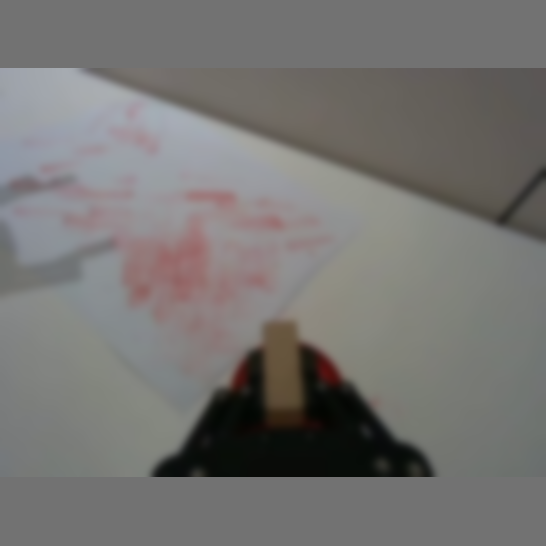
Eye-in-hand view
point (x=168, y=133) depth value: 342 millimetres.
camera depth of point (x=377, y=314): 239 millimetres.
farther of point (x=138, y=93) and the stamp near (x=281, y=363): Point (x=138, y=93).
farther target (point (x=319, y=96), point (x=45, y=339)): Point (x=319, y=96).
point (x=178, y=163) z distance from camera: 315 millimetres.
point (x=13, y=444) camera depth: 165 millimetres.
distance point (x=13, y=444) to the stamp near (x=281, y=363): 141 millimetres.
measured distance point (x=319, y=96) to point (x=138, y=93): 211 millimetres.
